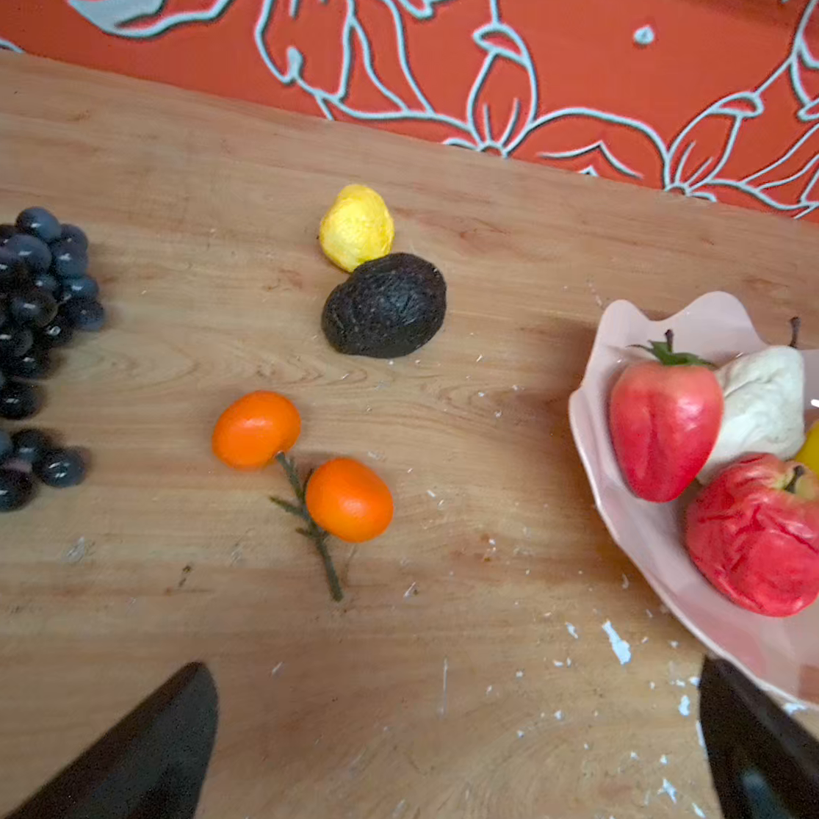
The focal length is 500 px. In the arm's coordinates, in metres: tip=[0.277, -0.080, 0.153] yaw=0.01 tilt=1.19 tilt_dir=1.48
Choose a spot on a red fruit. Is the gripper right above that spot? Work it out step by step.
Red fruit: pixel (768, 529)
Spot straight below the gripper: (370, 781)
Error right in the picture ≈ 0.175 m
Error up in the picture ≈ 0.087 m
Picture right, in the arm's axes = (cos(yaw), sin(yaw)) = (cos(0.01), sin(0.01)) = (1.000, 0.010)
Picture up, in the arm's axes = (-sin(yaw), cos(yaw)) = (-0.010, 1.000)
Move = error right × picture right + error up × picture up = 0.175 × (1.000, 0.010) + 0.087 × (-0.010, 1.000) = (0.174, 0.089) m
New position = tip + move = (0.277, -0.080) + (0.174, 0.089) = (0.451, 0.009) m
Length of the move = √(0.174² + 0.089²) = 0.195 m
Lined up (within 0.02 m)? 0.195 ≥ 0.02, so no
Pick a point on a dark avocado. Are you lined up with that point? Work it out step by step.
Dark avocado: pixel (381, 318)
Spot straight below the gripper: (370, 781)
Error right in the picture ≈ -0.018 m (measured parallel to the ground, though from here the point appears right of the landing spot)
Error up in the picture ≈ 0.209 m
Picture right, in the arm's axes = (cos(yaw), sin(yaw)) = (cos(0.01), sin(0.01)) = (1.000, 0.010)
Picture up, in the arm's axes = (-sin(yaw), cos(yaw)) = (-0.010, 1.000)
Move = error right × picture right + error up × picture up = -0.018 × (1.000, 0.010) + 0.209 × (-0.010, 1.000) = (-0.020, 0.209) m
New position = tip + move = (0.277, -0.080) + (-0.020, 0.209) = (0.257, 0.129) m
Length of the move = √((-0.020)² + 0.209²) = 0.210 m
Lined up (within 0.02 m)? 0.210 ≥ 0.02, so no
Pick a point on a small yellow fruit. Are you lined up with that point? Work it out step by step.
Small yellow fruit: pixel (357, 226)
Spot straight below the gripper: (370, 781)
Error right in the picture ≈ -0.042 m
Error up in the picture ≈ 0.289 m
Picture right, in the arm's axes = (cos(yaw), sin(yaw)) = (cos(0.01), sin(0.01)) = (1.000, 0.010)
Picture up, in the arm's axes = (-sin(yaw), cos(yaw)) = (-0.010, 1.000)
Move = error right × picture right + error up × picture up = -0.042 × (1.000, 0.010) + 0.289 × (-0.010, 1.000) = (-0.045, 0.289) m
New position = tip + move = (0.277, -0.080) + (-0.045, 0.289) = (0.232, 0.209) m
Length of the move = √((-0.045)² + 0.289²) = 0.292 m
Lined up (within 0.02 m)? 0.292 ≥ 0.02, so no
